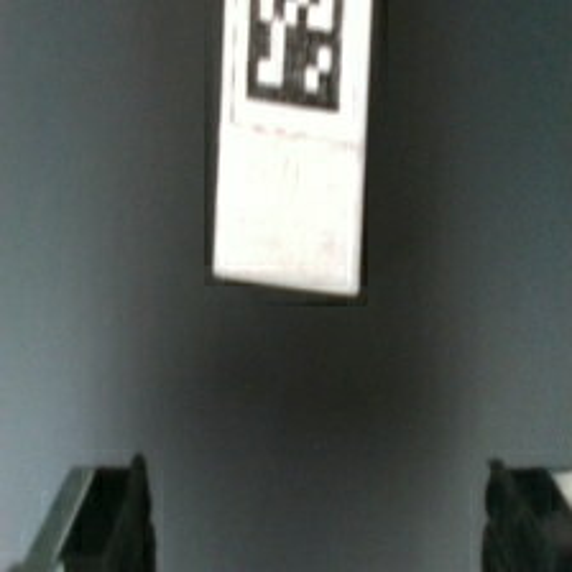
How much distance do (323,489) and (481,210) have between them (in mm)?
65

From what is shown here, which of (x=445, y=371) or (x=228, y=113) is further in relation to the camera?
(x=445, y=371)

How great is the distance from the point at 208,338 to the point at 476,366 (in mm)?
78

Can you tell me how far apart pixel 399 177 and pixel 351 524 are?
0.058 m

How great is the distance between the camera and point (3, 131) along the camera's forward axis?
113 mm

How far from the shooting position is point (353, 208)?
87 mm

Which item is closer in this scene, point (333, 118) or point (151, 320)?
point (333, 118)

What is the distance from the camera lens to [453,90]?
0.387ft

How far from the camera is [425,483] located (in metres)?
0.117

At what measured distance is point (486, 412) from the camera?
4.63 inches

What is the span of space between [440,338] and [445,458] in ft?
0.064

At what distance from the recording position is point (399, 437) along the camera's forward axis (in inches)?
4.59

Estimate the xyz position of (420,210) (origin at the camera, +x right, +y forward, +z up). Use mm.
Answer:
(38, 117, 12)

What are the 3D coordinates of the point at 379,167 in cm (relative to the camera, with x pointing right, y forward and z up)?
(2.6, 11.7, 1.9)

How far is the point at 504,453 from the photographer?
11.8 centimetres

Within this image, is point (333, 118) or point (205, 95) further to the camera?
point (205, 95)

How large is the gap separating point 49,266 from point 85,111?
0.026 metres

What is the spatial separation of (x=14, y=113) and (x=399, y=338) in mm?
115

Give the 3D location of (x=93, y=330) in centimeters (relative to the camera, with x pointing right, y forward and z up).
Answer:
(-5.5, 11.4, -0.8)

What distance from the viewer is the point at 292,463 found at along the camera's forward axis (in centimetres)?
11.5

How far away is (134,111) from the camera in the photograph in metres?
0.114
